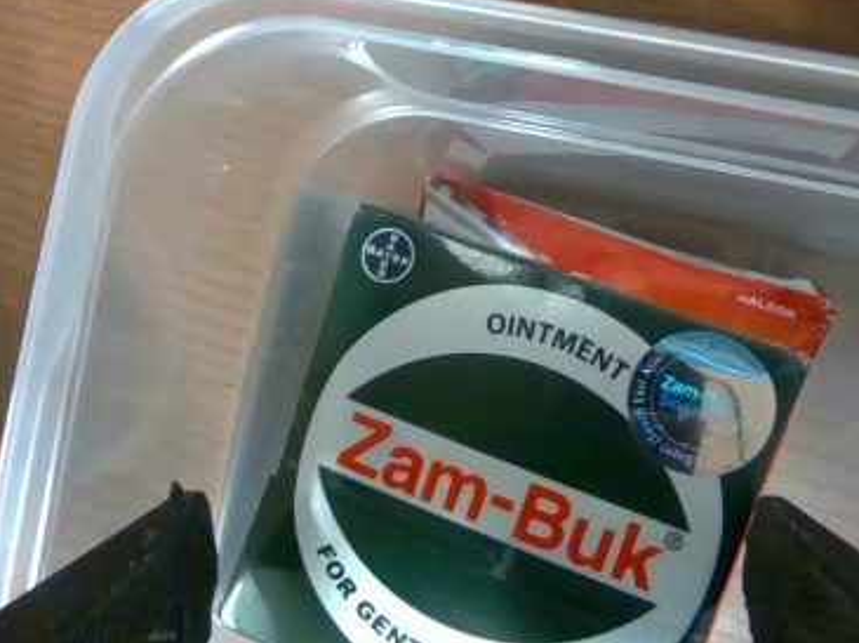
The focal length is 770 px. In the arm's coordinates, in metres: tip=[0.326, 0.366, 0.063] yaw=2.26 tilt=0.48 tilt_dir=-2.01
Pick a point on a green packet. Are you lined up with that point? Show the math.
Green packet: at (490, 552)
Going straight down, the gripper lands at: (484, 548)
Offset right in the picture: about 0.001 m
Offset up in the picture: about 0.000 m
Picture right, in the arm's axes = (cos(yaw), sin(yaw)) = (cos(2.26), sin(2.26)) = (-0.636, 0.772)
Picture up, in the arm's axes = (-sin(yaw), cos(yaw)) = (-0.772, -0.636)
Move = offset right * picture right + offset up * picture up = 0.001 * (-0.636, 0.772) + 0.000 * (-0.772, -0.636) = (-0.001, 0.001) m
Target = tip + move = (0.326, 0.366) + (-0.001, 0.001) = (0.325, 0.367) m
Distance to move = sqrt((-0.001)^2 + 0.001^2) = 0.001 m
Lined up (within 0.02 m)? 0.001 < 0.02, so yes
